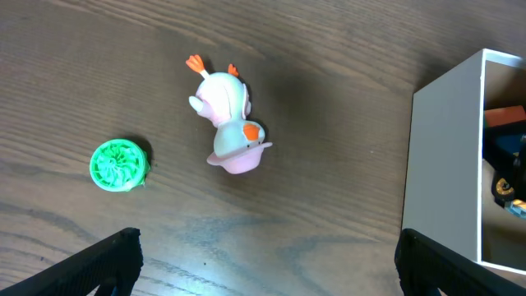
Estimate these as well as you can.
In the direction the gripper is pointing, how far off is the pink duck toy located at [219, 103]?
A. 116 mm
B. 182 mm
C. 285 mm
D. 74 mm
B. 182 mm
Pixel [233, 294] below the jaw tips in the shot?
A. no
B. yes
B. yes
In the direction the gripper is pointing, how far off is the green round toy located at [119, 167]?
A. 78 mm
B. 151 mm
B. 151 mm
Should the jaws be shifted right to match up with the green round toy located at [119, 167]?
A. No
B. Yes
A. No
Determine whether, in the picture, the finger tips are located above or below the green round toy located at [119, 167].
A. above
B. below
B. below
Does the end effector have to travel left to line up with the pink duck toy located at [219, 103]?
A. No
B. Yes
B. Yes
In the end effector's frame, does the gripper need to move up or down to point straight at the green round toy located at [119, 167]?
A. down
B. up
A. down
